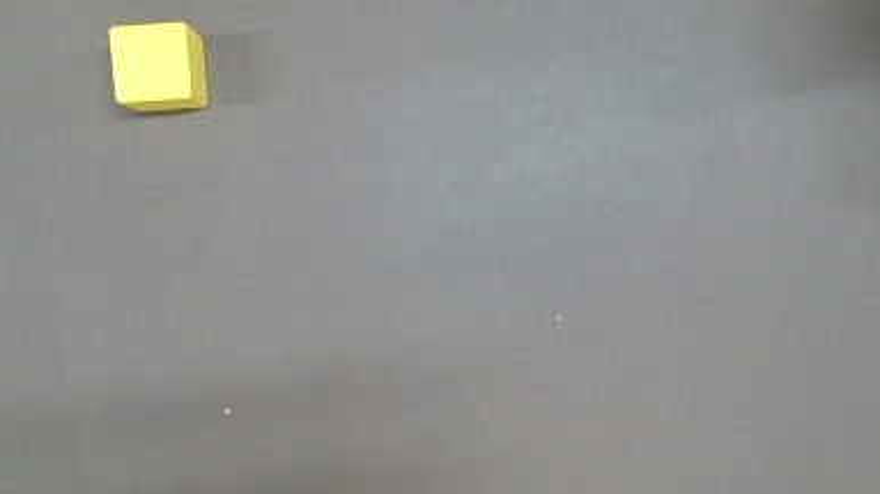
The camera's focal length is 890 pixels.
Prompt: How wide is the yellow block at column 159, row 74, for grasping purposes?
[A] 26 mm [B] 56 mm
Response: [B] 56 mm

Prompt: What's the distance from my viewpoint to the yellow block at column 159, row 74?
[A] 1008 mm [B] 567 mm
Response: [B] 567 mm

